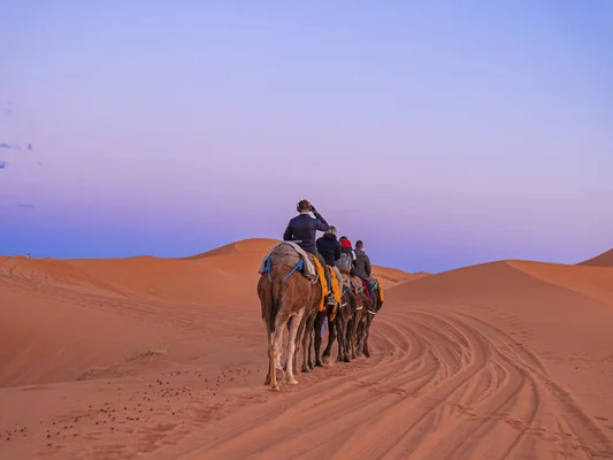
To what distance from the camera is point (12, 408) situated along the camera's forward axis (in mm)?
9294

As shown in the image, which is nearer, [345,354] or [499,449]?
[499,449]

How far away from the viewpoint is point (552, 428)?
30.1ft

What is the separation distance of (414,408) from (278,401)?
188cm

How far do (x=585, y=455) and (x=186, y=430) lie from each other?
4.54 meters

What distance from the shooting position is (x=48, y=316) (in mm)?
21370

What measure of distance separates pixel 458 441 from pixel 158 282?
128ft

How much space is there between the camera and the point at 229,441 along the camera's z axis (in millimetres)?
7417

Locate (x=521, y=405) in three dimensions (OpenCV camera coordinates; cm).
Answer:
(322, 263, 1054)

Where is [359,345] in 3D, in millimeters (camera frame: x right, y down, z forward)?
(1306, 2856, 17343)

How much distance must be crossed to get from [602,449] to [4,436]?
6.91 m

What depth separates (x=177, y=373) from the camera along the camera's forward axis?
13919mm

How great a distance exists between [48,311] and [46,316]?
96cm

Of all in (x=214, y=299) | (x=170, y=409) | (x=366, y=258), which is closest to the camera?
(x=170, y=409)

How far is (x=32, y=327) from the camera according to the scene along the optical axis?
20.0 metres

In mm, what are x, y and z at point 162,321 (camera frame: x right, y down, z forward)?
(-5003, 3183, 24354)

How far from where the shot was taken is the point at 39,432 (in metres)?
7.79

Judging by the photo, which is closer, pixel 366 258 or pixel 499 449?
pixel 499 449

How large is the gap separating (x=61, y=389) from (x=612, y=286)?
25943mm

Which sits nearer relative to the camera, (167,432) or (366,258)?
(167,432)

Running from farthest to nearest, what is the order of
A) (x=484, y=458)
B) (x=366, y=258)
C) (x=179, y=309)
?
(x=179, y=309)
(x=366, y=258)
(x=484, y=458)

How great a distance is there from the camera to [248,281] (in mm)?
51551

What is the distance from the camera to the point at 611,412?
10793 millimetres
